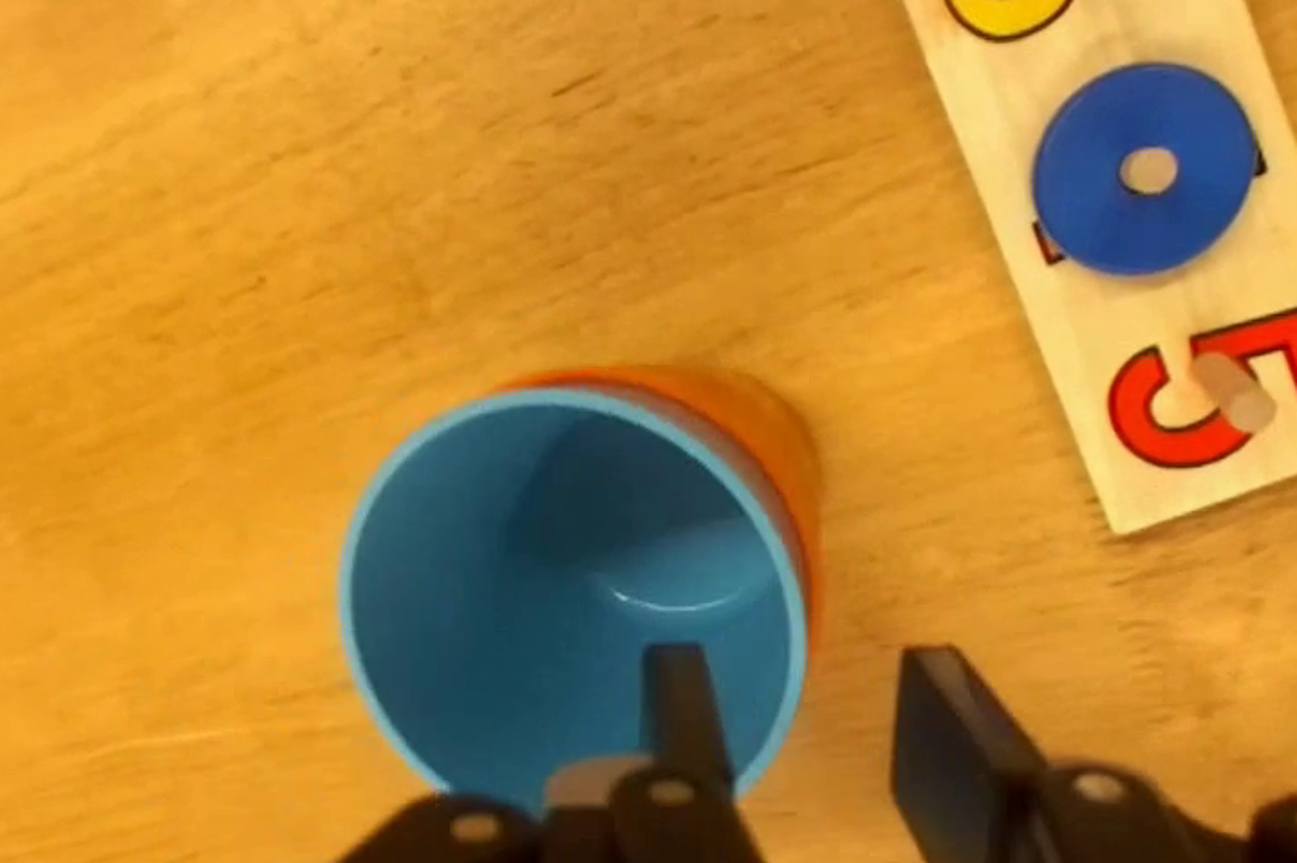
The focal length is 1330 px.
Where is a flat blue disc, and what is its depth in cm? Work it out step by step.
Location: (1138, 226)
Opposite edges: (1069, 97), (1215, 242)
Apparent size = √((1215 − 1069)² + (242 − 97)²) = 206 px
Real size ≈ 3.8 cm
Depth = focal length × real size / apparent size = 1330 × 3.8 / 206 = 24.5 cm
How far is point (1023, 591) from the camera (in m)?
0.29
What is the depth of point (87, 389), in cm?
35.2
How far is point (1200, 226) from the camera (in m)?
0.25
